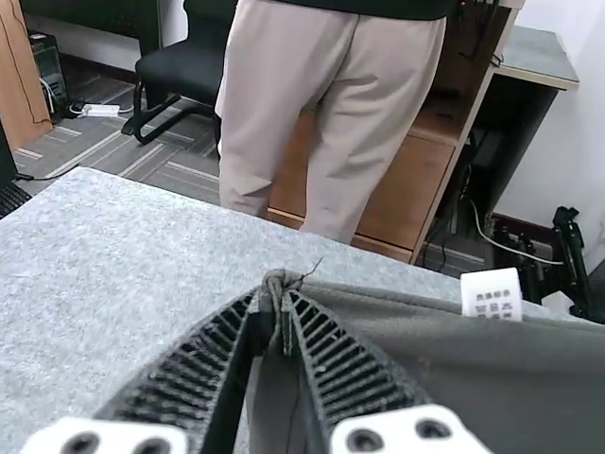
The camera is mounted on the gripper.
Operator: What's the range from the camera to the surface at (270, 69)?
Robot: The depth is 672 mm.
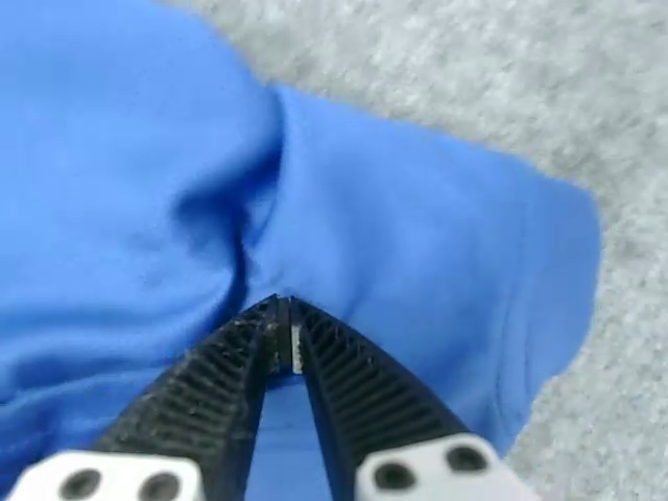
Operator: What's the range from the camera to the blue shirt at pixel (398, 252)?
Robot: The depth is 125 mm.
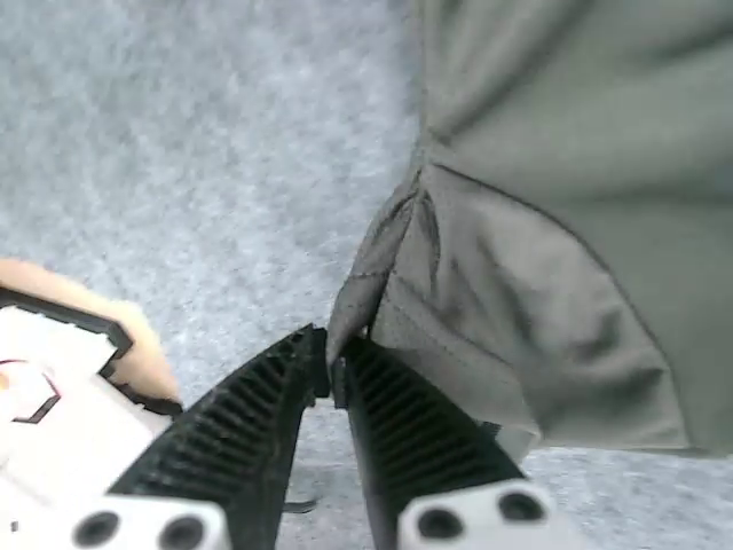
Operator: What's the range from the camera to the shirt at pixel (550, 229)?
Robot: The depth is 133 mm.
